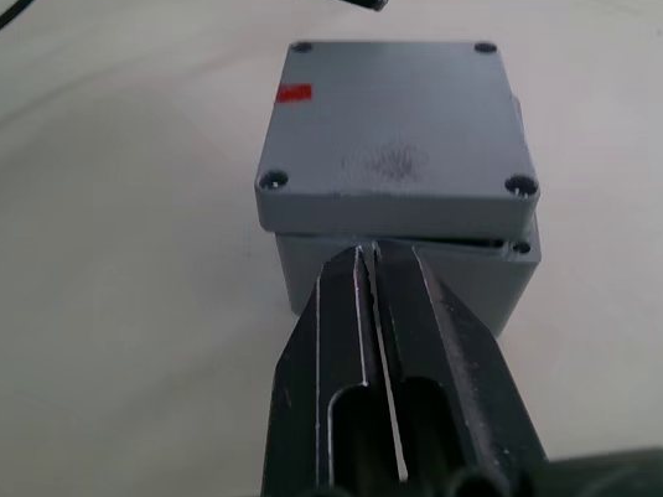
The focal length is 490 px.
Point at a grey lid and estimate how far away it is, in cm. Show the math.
Pixel: (395, 139)
Edge pixels: (265, 140), (524, 140)
Span in pixels = 524 − 265 = 259 px
Actual span ≈ 6.2 cm
Distance = focal length × actual span / span in pixels = 490 × 6.2 / 259 = 11.7 cm
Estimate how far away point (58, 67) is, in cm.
22.7
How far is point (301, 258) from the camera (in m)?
0.121
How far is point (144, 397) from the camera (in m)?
0.129
